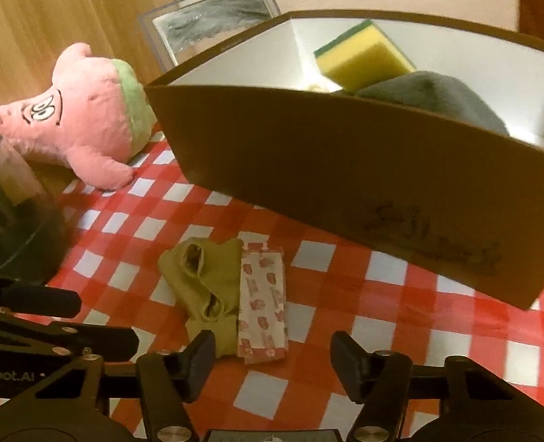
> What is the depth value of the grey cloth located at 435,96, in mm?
250 mm
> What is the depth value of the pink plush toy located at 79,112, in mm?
330 mm
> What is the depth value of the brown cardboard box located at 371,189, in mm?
198 mm
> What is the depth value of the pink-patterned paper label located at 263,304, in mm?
217 mm
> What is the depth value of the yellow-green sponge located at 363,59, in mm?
279 mm
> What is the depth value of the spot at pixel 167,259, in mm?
255 mm
